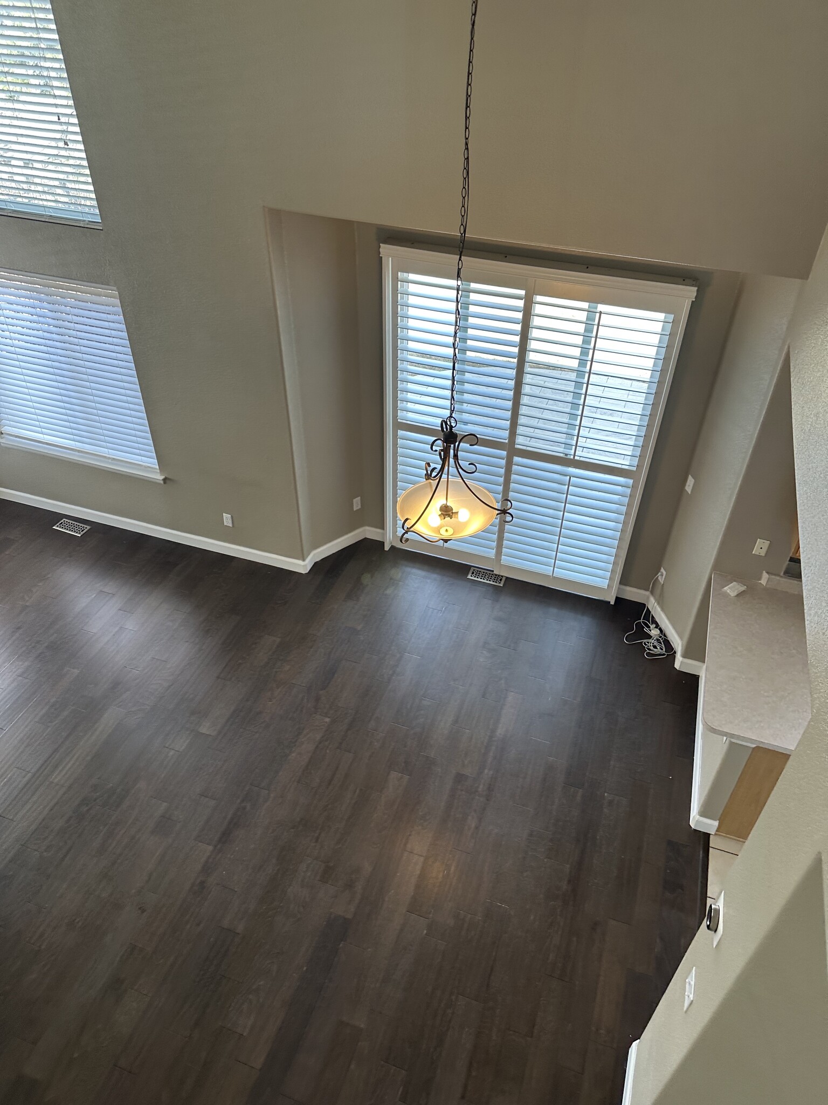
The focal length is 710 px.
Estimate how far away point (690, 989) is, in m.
2.752
